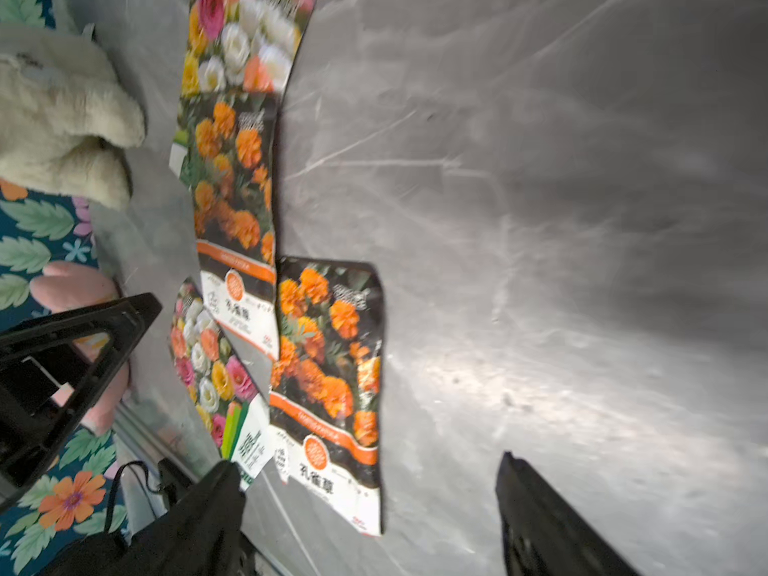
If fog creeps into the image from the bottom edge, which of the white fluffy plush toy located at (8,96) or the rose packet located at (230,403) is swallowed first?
the rose packet
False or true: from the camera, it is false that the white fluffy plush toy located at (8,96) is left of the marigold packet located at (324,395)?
false
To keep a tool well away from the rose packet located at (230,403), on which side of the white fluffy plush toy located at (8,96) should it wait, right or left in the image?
left
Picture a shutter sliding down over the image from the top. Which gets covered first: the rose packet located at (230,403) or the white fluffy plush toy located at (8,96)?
the white fluffy plush toy
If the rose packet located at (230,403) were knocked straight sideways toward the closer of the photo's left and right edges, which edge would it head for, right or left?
left
